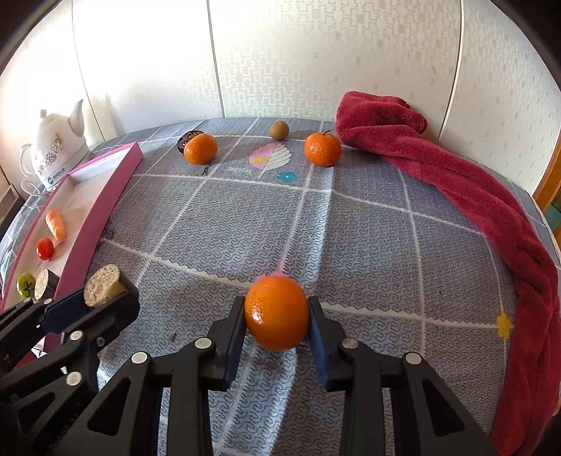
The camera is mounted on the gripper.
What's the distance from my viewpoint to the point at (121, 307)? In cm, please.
Around 9.0 cm
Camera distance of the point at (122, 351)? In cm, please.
Around 10.7 cm
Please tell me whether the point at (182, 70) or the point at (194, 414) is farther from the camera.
The point at (182, 70)
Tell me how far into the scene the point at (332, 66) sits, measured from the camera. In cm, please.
Around 23.0 cm
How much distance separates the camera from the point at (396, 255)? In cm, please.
Around 14.5 cm
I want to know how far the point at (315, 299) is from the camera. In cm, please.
Around 11.1 cm
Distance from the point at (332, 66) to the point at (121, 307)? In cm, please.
Around 36.8 cm
